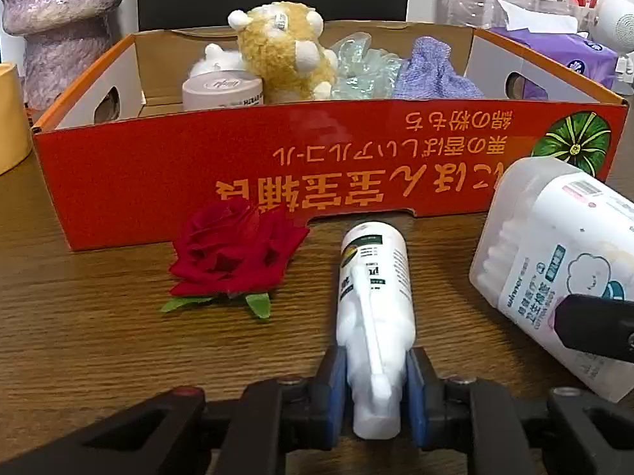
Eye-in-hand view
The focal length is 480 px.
the small white spray bottle seen at (376, 331) breadth: 2.6 cm
the red cardboard box seen at (127, 163) depth (from camera): 19.8 cm
